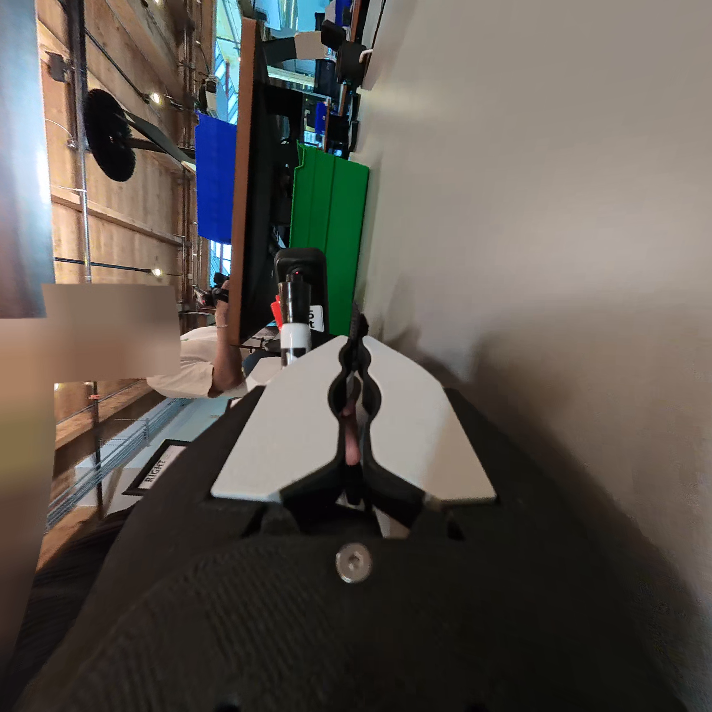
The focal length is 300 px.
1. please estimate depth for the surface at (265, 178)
Depth: 0.762 metres.
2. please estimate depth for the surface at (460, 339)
Depth: 0.139 metres.
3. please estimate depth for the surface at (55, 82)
Depth: 2.854 metres.
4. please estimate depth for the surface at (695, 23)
Depth: 0.060 metres.
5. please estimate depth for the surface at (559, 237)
Depth: 0.089 metres.
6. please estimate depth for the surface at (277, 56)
Depth: 2.210 metres.
